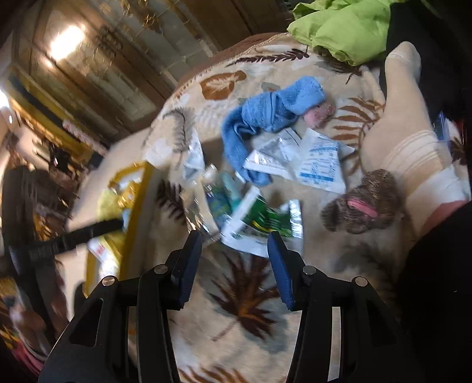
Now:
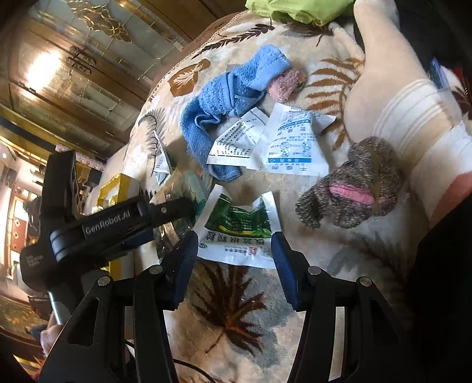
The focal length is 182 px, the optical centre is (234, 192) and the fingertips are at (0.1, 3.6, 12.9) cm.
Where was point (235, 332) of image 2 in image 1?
[249, 319]
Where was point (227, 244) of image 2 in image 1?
[258, 237]
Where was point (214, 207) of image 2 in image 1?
[252, 205]
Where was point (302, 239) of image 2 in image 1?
[317, 241]
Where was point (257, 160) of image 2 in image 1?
[291, 172]
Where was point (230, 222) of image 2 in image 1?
[264, 219]
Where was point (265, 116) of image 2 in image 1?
[298, 137]
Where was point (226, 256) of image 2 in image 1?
[255, 247]
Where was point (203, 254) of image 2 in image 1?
[236, 244]
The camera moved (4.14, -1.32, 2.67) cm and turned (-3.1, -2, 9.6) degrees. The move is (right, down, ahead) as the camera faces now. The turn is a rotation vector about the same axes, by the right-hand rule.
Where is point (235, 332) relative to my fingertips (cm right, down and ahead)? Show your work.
Same point in image 1: (249, 319)
Lens distortion: too large to triangulate
Depth by eye ≈ 13.4 cm
Right of the camera ≈ 0.1 cm
Down from the camera ≈ 13.2 cm
Offset = (right, down, depth) − fingertips = (0.1, 13.2, 13.4) − (0.1, 3.6, 12.9) = (0.0, 9.6, 0.5) cm
Would the fingertips close on that exact spot? no
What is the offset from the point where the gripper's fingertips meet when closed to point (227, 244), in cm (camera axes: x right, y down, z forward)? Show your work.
Same point in image 1: (258, 237)
Lens distortion: small
With the camera's turn undone = (258, 237) rotated by (3.1, 2, -9.6) degrees = (270, 222)
Parallax in x = 270 − 227 = 43 px
Pixels from centre = 270 − 234 = 36 px
Depth = (focal length × move right − pixels from centre × move ahead) ÷ parallax = (182 × 4.14 − 36 × 2.67) ÷ 43 = (753.48 − 96.12) ÷ 43 = 657.36 ÷ 43 = 15.3 cm
Right of the camera = (x − centre x) × depth ÷ focal length = (227 − 234) × 15.3 ÷ 182 = -0.6 cm
Down from the camera = (y − centre y) × depth ÷ focal length = (244 − 192) × 15.3 ÷ 182 = 4.4 cm
Offset = (right, down, depth) − fingertips = (-0.6, 4.4, 15.3) − (0.1, 3.6, 12.9) = (-0.7, 0.8, 2.4) cm
Would the fingertips close on that exact spot? no
